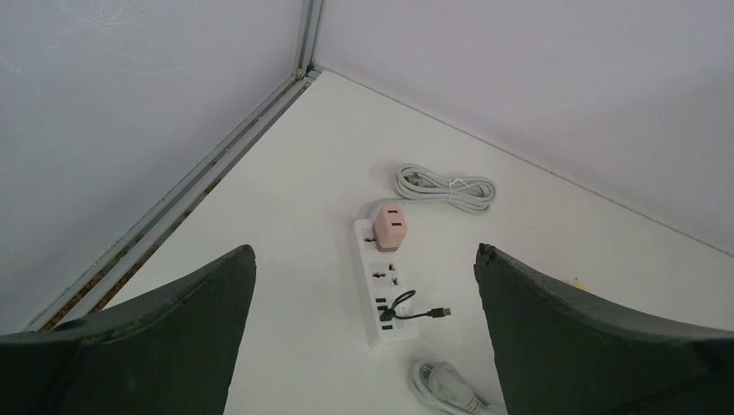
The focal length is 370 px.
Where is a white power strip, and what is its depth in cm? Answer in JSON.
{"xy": [381, 280], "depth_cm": 43.2}
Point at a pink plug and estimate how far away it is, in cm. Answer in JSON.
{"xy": [390, 225], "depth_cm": 43.0}
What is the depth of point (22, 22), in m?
0.25
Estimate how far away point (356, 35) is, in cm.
69.1
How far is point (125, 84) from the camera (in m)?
0.35
